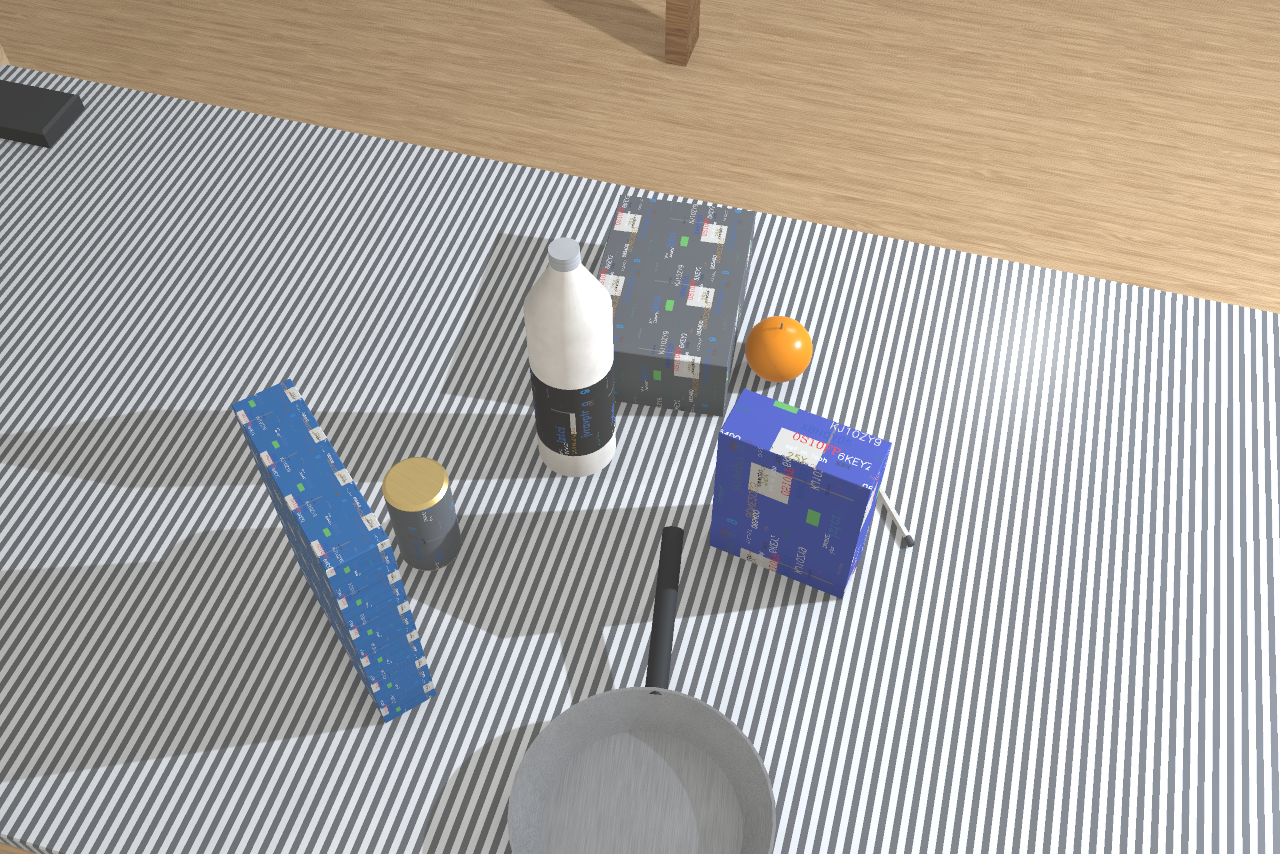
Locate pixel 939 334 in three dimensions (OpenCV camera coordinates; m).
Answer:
(0.366, -0.113, 1.507)

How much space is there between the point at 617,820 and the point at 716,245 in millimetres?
678

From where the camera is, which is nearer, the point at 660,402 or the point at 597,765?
the point at 597,765

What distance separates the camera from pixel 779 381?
4.713 ft

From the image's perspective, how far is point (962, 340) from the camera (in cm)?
150.1

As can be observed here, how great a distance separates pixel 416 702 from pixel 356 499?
28.6 cm

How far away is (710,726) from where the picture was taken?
1.168m

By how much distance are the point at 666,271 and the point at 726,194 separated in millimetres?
1161

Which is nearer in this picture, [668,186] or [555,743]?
[555,743]

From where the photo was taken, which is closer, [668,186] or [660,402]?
[660,402]

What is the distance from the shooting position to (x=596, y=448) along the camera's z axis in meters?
1.347

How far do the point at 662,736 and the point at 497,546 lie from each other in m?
0.278

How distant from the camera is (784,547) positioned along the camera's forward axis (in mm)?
1260

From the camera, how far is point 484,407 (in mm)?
1439

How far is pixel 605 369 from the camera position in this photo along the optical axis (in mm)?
1259

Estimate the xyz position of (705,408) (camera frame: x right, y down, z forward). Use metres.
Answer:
(0.076, -0.021, 1.423)

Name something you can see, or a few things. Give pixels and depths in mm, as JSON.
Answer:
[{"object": "pencil", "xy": [896, 518], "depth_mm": 1336}]

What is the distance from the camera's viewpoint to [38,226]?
1.622 meters
